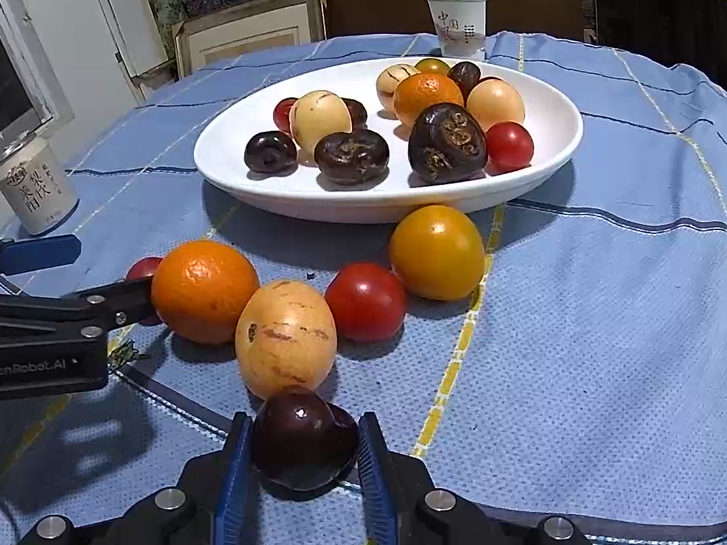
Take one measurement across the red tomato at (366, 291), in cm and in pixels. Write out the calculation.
Physical size ≈ 2.9 cm
Endpoints: (366, 263), (366, 342)
Size in pixels = 342 - 263 = 79 px
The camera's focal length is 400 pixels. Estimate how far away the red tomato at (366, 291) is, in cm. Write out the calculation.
Depth = focal length * physical size / size in pixels = 400 * 2.9 / 79 = 14.7 cm
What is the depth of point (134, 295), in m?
0.155
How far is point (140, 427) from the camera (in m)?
0.156
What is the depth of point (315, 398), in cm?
11.5
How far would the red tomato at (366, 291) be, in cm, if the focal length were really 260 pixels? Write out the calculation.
Depth = focal length * physical size / size in pixels = 260 * 2.9 / 79 = 9.5 cm
